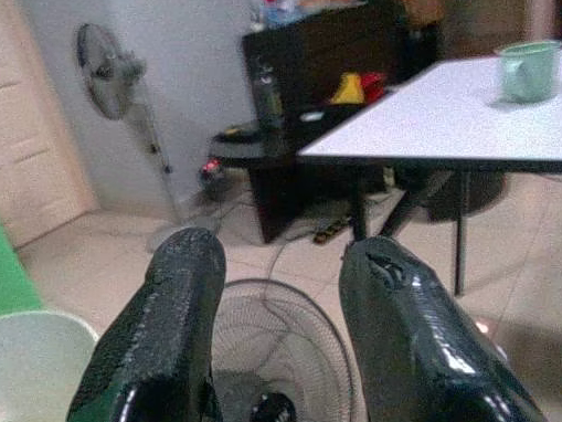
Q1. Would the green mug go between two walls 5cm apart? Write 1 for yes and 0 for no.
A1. 0

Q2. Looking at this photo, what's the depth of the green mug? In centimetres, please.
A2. about 67.2cm

